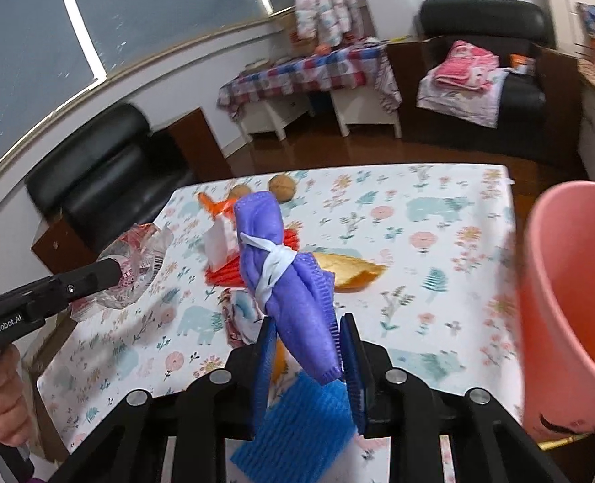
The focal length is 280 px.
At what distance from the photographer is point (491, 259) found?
190mm

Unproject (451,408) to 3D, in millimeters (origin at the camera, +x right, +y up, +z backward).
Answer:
(43, -47, -61)

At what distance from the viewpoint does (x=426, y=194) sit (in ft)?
0.910

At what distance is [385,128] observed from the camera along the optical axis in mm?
1570

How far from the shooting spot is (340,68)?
1.272 metres

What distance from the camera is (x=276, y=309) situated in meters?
0.117

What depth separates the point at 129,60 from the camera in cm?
126.3

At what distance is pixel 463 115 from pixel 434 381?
1230 millimetres

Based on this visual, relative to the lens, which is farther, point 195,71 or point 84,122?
point 195,71

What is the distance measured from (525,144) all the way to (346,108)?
100.1 cm

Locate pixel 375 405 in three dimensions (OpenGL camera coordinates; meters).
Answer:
(0.022, -0.046, -0.068)

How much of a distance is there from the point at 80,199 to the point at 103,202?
0.441 ft

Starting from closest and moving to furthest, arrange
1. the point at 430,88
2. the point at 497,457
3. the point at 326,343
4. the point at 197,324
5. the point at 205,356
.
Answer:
1. the point at 497,457
2. the point at 326,343
3. the point at 205,356
4. the point at 197,324
5. the point at 430,88

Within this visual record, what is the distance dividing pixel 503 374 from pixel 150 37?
84.98 inches

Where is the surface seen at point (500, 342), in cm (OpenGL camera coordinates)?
(13.3, -6.5, -14.1)

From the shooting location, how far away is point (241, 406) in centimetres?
6.9

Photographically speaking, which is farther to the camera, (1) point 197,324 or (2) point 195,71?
(2) point 195,71

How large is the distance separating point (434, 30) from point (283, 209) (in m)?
1.673

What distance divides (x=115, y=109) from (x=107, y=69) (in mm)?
306

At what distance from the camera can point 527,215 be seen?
0.750 metres

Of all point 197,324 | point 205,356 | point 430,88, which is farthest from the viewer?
point 430,88

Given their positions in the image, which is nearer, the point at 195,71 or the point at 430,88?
the point at 430,88

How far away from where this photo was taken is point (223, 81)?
1869mm
